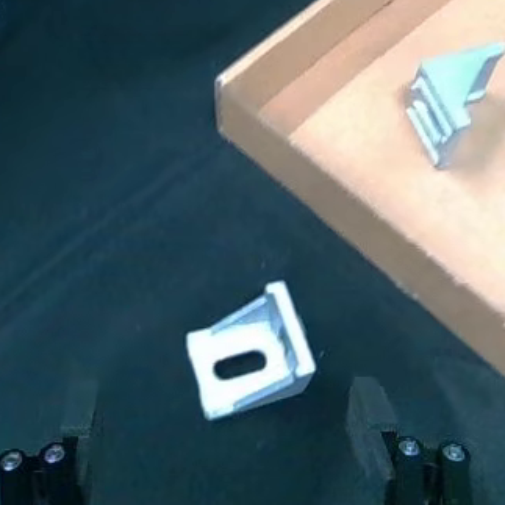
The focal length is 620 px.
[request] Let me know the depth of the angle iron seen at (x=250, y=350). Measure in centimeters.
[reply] 25.1
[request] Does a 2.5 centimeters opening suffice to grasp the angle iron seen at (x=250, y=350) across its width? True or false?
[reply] false
